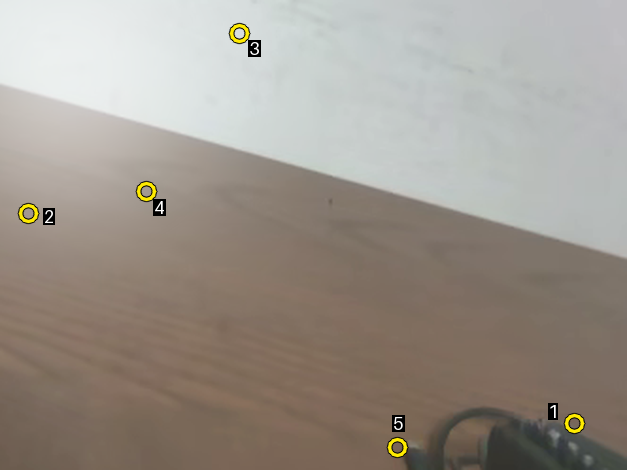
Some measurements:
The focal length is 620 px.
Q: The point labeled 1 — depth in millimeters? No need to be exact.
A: The camera depth at the point labeled 1 is 433 millimeters.
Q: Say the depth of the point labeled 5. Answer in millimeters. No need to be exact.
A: The distance from the camera to the point labeled 5 comes out to 348 millimeters.
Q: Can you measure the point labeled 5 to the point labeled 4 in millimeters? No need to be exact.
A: Going straight from the point labeled 5 to the point labeled 4 covers 270 millimeters.
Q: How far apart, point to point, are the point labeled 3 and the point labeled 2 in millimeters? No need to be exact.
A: The segment joining the point labeled 3 and the point labeled 2 has a length of 271 millimeters.
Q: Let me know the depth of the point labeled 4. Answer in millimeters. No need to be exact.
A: The camera sees the point labeled 4 at a depth of 480 millimeters.
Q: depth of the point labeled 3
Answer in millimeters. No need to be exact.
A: The point labeled 3 sits 565 millimeters from the camera.
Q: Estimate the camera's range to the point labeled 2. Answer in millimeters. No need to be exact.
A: The point labeled 2 has a depth from the camera of 397 millimeters.
